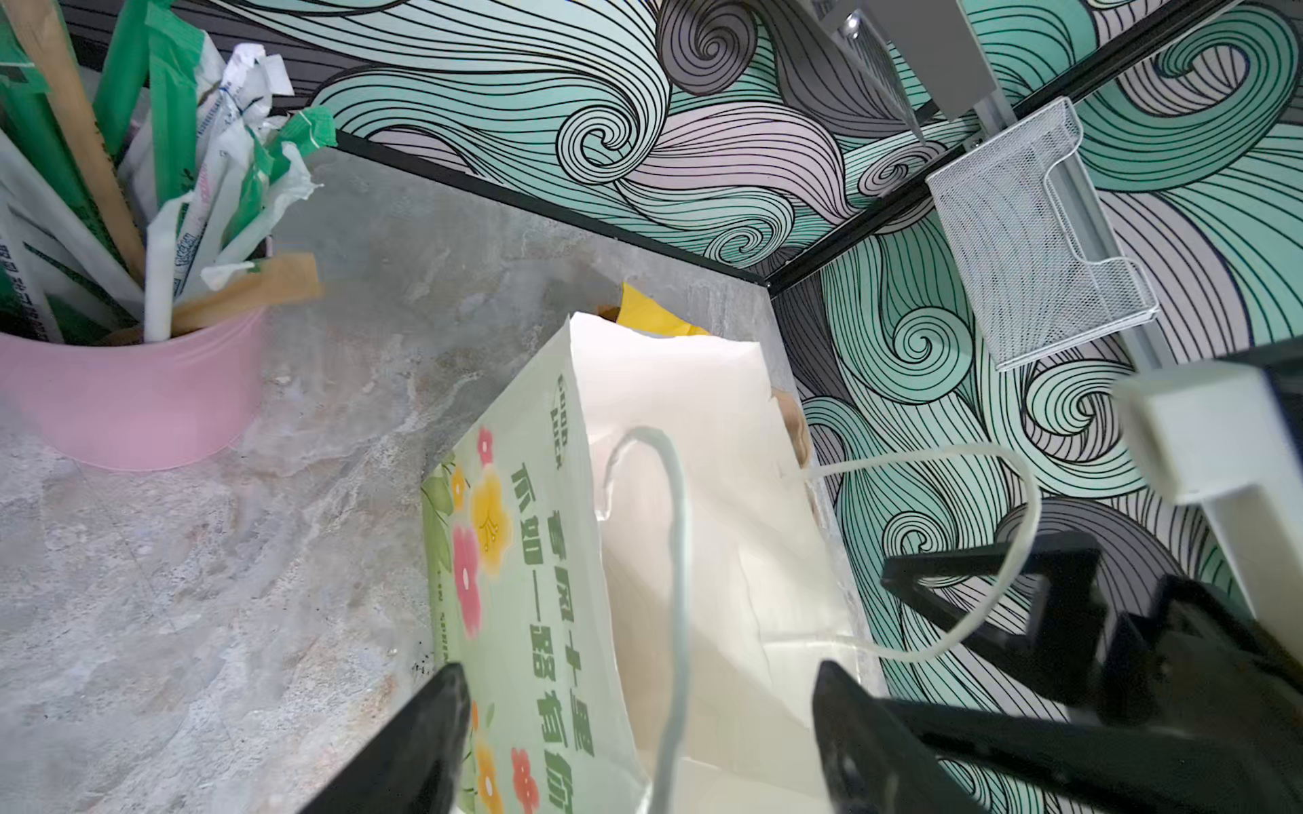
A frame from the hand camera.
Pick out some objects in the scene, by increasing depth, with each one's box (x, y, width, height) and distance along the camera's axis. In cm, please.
green white paper packet: [146, 5, 58, 199], 16.4 cm
brown paper packet: [102, 252, 222, 93], 16.5 cm
green white paper packet: [92, 0, 81, 159], 17.3 cm
green white paper packet: [215, 143, 104, 122], 17.4 cm
green white paper packet: [269, 106, 68, 76], 17.8 cm
white wire mesh basket: [928, 98, 230, 274], 56.6 cm

